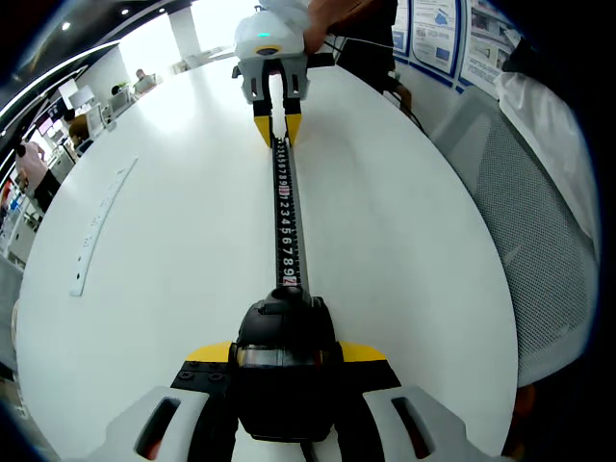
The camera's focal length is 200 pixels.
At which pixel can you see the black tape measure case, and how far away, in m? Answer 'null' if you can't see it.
<287, 361>, 0.071 metres

